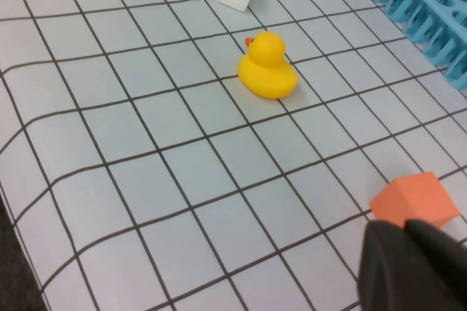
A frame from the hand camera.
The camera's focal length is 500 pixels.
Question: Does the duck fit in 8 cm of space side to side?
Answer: Yes.

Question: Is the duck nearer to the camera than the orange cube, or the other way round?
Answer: The orange cube is in front.

